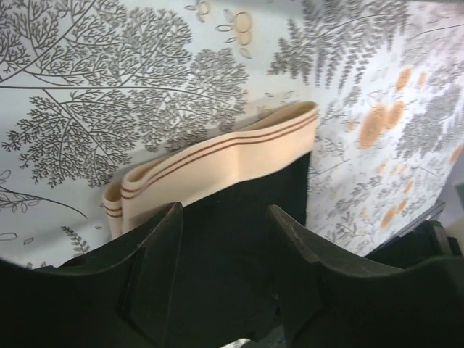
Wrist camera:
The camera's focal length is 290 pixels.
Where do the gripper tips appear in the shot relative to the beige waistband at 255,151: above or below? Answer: below
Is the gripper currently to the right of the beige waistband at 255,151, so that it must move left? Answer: nope
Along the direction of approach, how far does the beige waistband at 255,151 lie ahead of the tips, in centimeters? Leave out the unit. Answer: 3.9
